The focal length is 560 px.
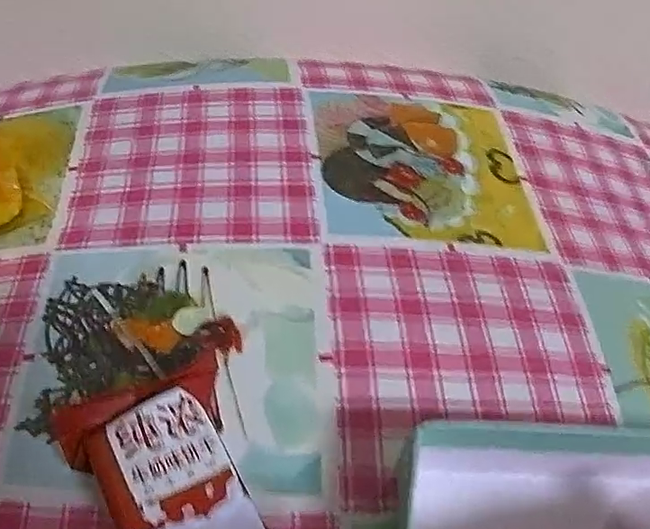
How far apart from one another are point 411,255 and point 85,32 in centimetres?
25.9

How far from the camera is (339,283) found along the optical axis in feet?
0.795

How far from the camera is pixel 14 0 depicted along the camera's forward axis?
30.5 centimetres

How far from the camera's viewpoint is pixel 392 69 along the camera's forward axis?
1.187 ft

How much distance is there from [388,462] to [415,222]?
0.128 meters

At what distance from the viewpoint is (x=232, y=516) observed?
5.66 inches

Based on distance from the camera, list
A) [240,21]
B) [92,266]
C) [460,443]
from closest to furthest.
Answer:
1. [460,443]
2. [92,266]
3. [240,21]

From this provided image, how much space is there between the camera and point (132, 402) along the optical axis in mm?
166

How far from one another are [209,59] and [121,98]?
71mm

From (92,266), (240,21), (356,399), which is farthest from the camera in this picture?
(240,21)

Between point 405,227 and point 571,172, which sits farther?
point 571,172

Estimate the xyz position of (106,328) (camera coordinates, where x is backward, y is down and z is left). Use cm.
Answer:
(-21.5, 2.4, 8.9)

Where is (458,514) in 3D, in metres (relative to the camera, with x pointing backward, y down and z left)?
(-0.172, 0.080, -0.049)

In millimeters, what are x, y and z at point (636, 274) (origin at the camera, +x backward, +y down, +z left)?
(-278, -8, -176)

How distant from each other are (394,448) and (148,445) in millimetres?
88

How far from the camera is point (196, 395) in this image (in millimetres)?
177

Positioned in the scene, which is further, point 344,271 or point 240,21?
point 240,21

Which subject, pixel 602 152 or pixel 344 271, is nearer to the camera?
pixel 344 271

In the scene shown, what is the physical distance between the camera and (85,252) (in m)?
0.244

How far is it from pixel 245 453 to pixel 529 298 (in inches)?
5.98

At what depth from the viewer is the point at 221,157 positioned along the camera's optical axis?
0.956ft

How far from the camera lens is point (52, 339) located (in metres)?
0.209

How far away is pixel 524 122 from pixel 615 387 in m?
0.189
